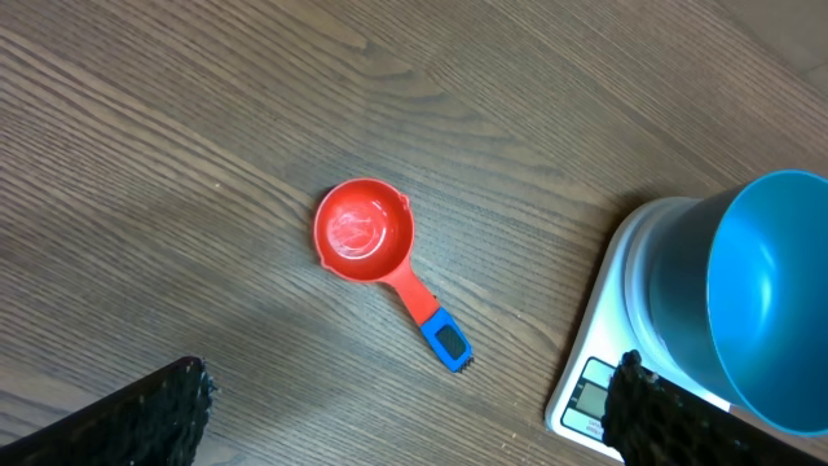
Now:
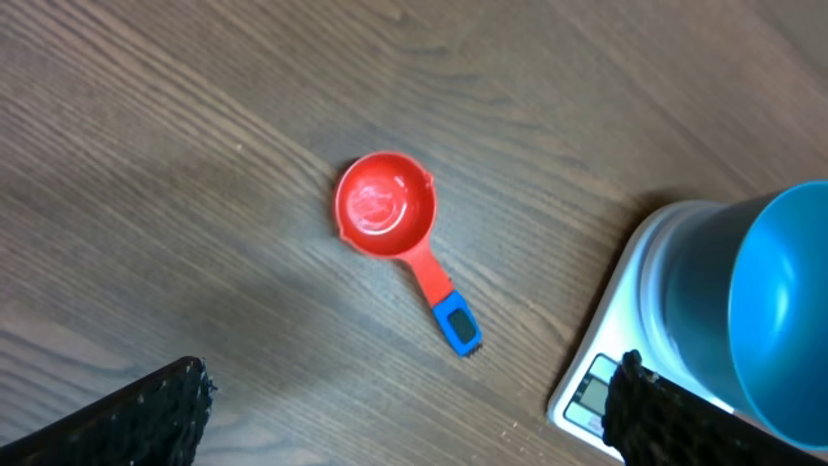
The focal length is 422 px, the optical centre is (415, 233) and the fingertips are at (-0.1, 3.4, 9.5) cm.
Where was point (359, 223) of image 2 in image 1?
[340, 249]
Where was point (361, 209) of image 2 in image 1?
[341, 235]
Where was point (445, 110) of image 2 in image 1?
[417, 131]
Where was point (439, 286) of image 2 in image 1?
[424, 305]
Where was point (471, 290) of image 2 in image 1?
[458, 305]
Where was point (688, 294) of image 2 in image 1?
[670, 289]
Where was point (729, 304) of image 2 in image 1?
[707, 293]
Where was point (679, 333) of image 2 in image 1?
[666, 330]
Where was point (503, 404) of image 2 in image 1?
[500, 416]
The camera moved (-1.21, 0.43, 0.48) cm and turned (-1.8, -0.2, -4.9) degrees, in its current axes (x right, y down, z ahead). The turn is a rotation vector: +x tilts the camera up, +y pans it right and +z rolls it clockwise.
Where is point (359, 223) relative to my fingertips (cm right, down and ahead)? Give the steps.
Match in image 1: (340, 249)
Lens distortion: small
With the camera's turn undone = (340, 249) rotated by (1.8, 0.2, 4.9) degrees = (341, 229)
Parallax in x = 341 - 359 = -18 px
Pixels from centre = 341 - 415 = -74 px
Depth = (focal length * move right - pixels from centre * move ahead) / parallax = (422 * (-1.21) - (-74) * 0.48) / (-18) = (-510.62 - (-35.52)) / (-18) = -475.1 / (-18) = 26.4 cm
Right of the camera = (x - centre x) * depth / focal length = (359 - 415) * 26.4 / 422 = -3.5 cm
Down from the camera = (y - centre y) * depth / focal length = (223 - 233) * 26.4 / 422 = -0.6 cm
Offset = (right, down, depth) - fingertips = (-3.5, -0.6, 26.4) - (-0.1, 3.4, 9.5) = (-3.4, -4.0, 16.9) cm
If I closed now, would that point be between the fingertips? no
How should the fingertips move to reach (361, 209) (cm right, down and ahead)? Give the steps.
Match in image 1: (341, 235)
Lens distortion: small
With the camera's turn undone = (341, 235) rotated by (1.8, 0.2, 4.9) degrees = (343, 215)
Parallax in x = 343 - 361 = -18 px
Pixels from centre = 343 - 415 = -72 px
Depth = (focal length * move right - pixels from centre * move ahead) / parallax = (422 * (-1.21) - (-72) * 0.48) / (-18) = (-510.62 - (-34.56)) / (-18) = -476.06 / (-18) = 26.4 cm
Right of the camera = (x - centre x) * depth / focal length = (361 - 415) * 26.4 / 422 = -3.4 cm
Down from the camera = (y - centre y) * depth / focal length = (209 - 233) * 26.4 / 422 = -1.5 cm
Offset = (right, down, depth) - fingertips = (-3.4, -1.5, 26.4) - (-0.1, 3.4, 9.5) = (-3.3, -4.9, 16.9) cm
If I closed now, would that point be between the fingertips? no
